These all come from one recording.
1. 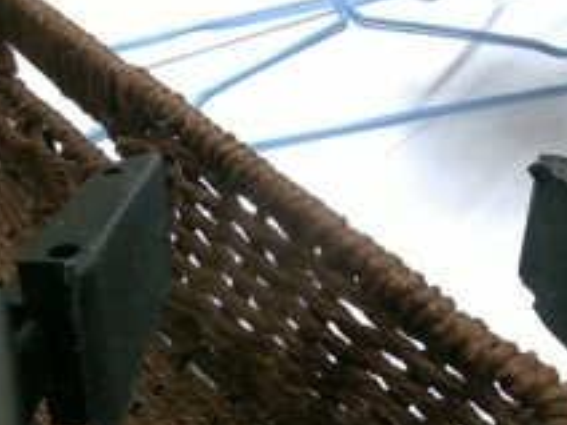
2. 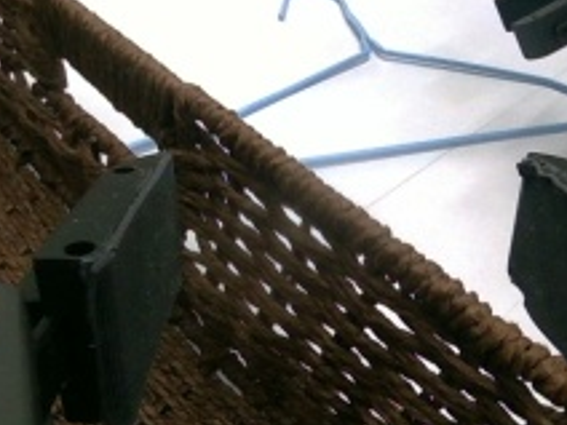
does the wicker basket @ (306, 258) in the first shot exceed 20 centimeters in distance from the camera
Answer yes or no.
no
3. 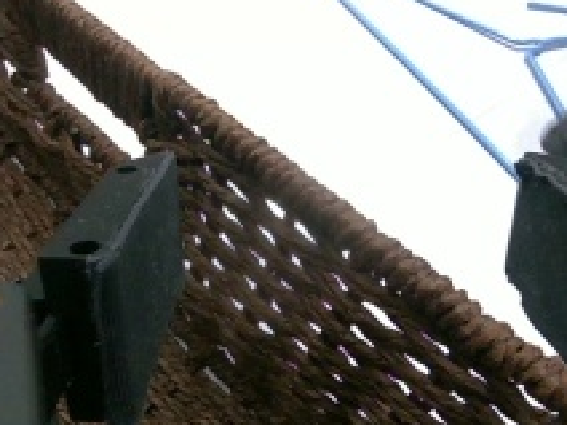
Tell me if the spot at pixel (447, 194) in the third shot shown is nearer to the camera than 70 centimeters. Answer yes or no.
yes
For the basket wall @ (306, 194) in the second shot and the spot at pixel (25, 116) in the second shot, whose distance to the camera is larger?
The spot at pixel (25, 116) in the second shot, it's more distant.
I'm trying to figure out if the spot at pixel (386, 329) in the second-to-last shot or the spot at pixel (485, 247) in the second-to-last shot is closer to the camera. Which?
I'd say the spot at pixel (386, 329) in the second-to-last shot.
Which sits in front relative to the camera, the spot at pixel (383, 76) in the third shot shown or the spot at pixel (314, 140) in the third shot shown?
The spot at pixel (314, 140) in the third shot shown is closest.
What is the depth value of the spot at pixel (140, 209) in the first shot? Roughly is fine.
Roughly 10 centimeters from the viewpoint.
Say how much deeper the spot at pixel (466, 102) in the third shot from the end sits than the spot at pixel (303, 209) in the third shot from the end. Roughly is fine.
The spot at pixel (466, 102) in the third shot from the end is farther by 22 centimeters.
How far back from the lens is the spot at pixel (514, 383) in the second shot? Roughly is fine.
That's 13 centimeters.
